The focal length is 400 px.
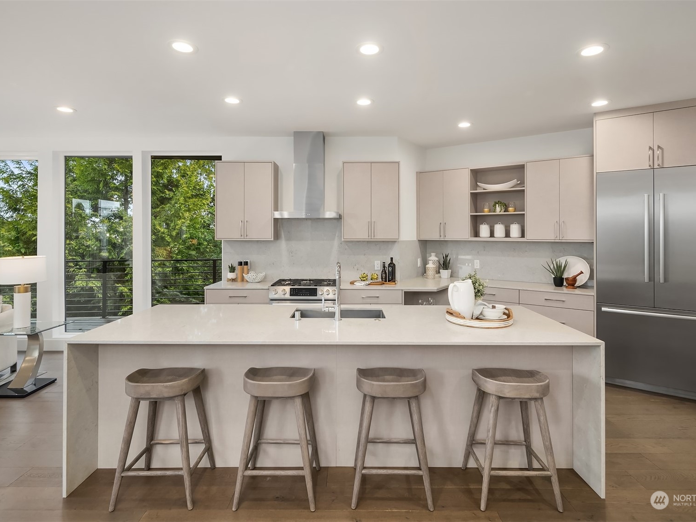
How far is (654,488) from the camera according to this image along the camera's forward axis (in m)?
2.14

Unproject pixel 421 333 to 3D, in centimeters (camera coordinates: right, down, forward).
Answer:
(39, 39, 211)

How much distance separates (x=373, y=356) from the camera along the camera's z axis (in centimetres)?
233

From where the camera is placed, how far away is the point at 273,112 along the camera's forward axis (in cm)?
376

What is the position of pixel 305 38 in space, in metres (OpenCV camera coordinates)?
(-0.25, -1.33, 2.37)

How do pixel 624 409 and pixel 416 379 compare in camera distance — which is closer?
pixel 416 379

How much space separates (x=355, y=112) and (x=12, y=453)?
3.63 metres

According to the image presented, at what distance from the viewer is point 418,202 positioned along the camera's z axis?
4995 millimetres

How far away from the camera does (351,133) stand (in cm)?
445

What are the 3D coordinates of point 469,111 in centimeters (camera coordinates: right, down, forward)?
(113, -140, 370)

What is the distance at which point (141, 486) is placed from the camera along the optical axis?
2.19 meters

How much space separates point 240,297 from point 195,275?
119cm

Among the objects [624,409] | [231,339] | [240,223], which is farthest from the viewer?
[240,223]

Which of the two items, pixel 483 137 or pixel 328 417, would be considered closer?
pixel 328 417

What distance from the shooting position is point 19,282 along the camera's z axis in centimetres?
354

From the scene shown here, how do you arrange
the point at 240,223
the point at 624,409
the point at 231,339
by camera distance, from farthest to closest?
the point at 240,223
the point at 624,409
the point at 231,339

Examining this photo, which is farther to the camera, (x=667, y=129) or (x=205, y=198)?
(x=205, y=198)

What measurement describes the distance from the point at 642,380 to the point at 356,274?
9.68 ft

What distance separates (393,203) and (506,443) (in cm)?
281

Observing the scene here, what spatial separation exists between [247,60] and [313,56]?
46 centimetres

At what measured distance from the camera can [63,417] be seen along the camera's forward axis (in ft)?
6.70

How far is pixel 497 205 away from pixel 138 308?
14.6 feet

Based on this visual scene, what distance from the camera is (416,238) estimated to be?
197 inches
